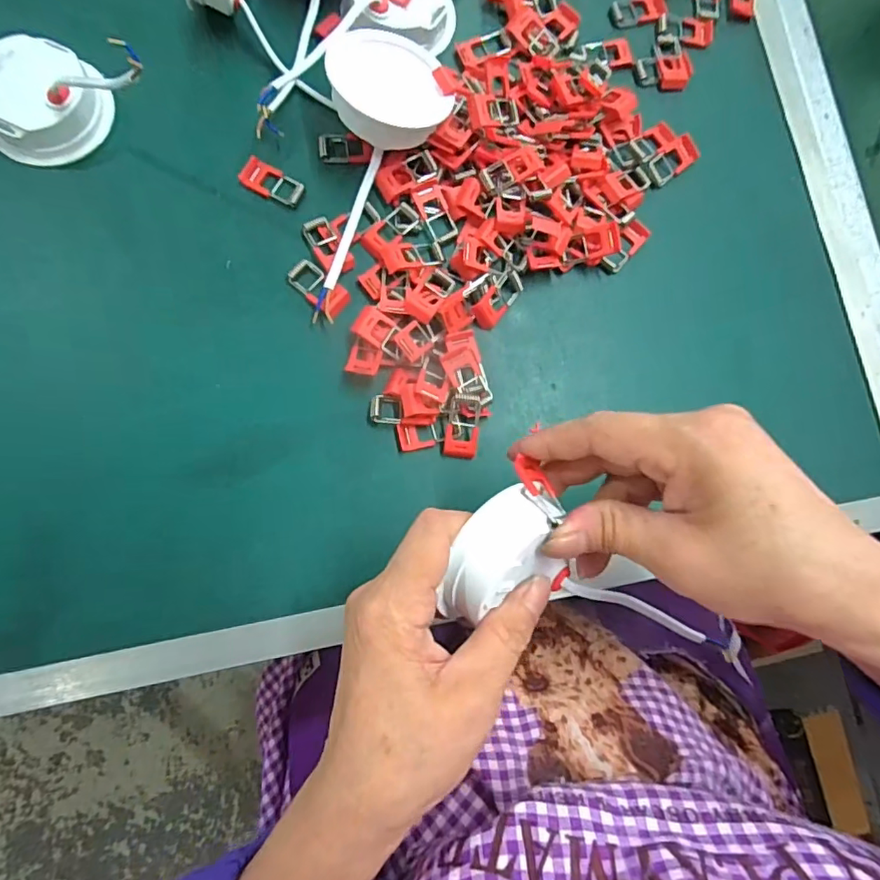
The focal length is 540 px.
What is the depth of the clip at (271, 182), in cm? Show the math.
Edges: (242, 168), (301, 200)
Physical span ~ 4.0 cm
Span in pixels = sqrt((301 - 242)**2 + (200 - 168)**2) = 67 px
Distance = focal length * physical span / span in pixels = 540 * 4.0 / 67 = 32.2 cm
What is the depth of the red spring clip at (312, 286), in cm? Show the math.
Edges: (292, 268), (343, 310)
Physical span ~ 3.8 cm
Span in pixels = sqrt((343 - 292)**2 + (310 - 268)**2) = 66 px
Distance = focal length * physical span / span in pixels = 540 * 3.8 / 66 = 31.1 cm
